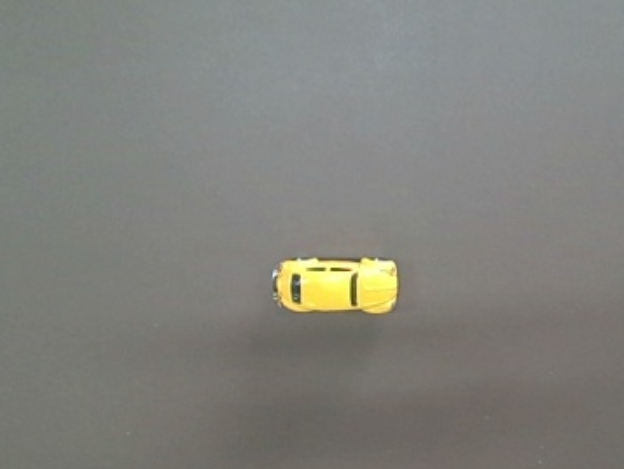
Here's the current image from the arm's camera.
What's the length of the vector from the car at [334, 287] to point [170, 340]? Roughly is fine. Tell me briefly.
Estimated: 17 centimeters.
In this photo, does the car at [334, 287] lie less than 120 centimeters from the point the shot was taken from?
yes
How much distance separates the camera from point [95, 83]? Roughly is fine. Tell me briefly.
About 61 centimeters.
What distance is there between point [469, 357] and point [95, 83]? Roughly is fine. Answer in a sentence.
I get 41 centimeters.
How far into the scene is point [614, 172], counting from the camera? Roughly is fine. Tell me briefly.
About 58 centimeters from the camera.
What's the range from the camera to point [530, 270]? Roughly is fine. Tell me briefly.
Roughly 59 centimeters.
